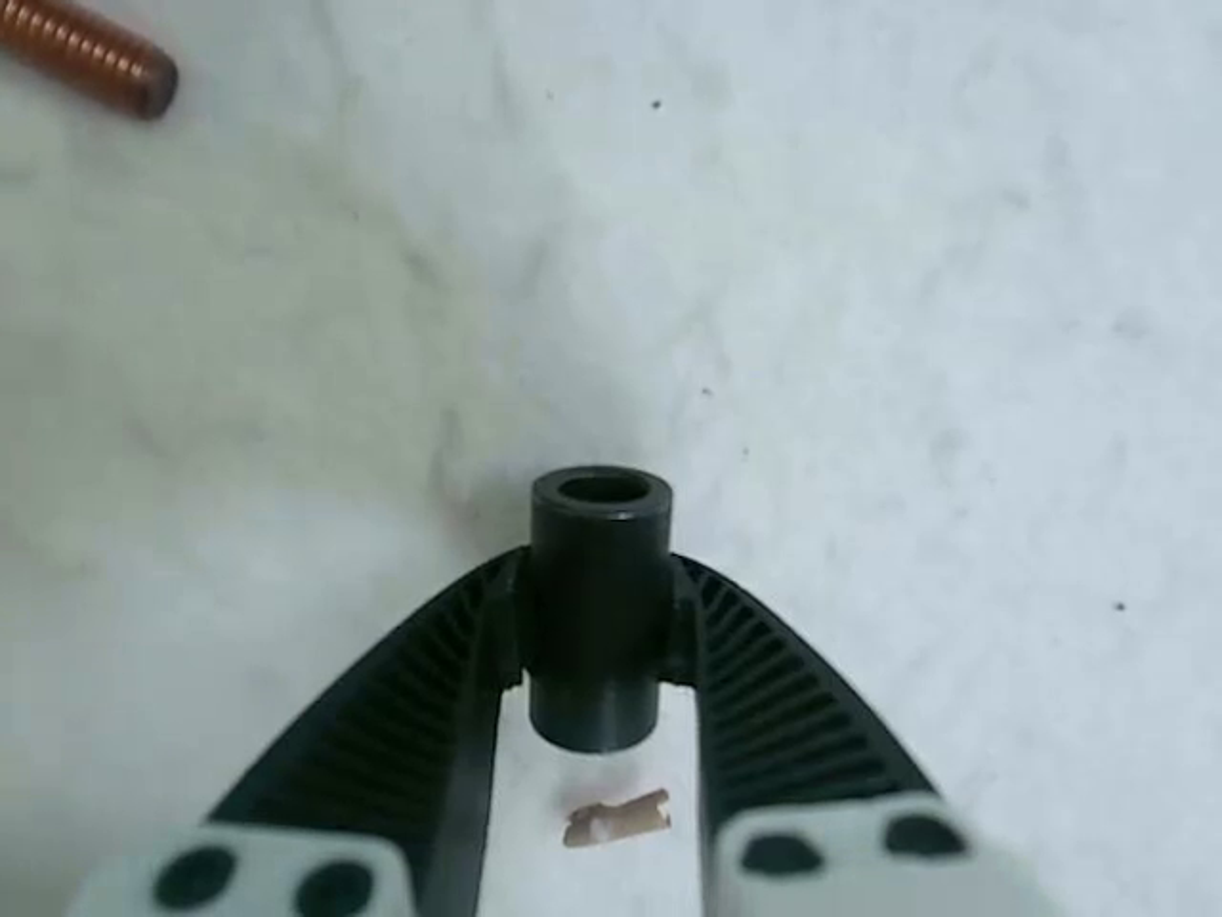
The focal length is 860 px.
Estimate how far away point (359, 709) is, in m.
0.097
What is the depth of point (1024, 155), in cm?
12.3
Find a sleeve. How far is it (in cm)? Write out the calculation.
Location: (600, 600)
Edges: (597, 465), (597, 753)
Span in pixels = 753 - 465 = 288 px
True span ≈ 4.1 cm
Depth = focal length · true span / span in pixels = 860 · 4.1 / 288 = 12.2 cm
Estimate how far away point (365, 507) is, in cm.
13.8
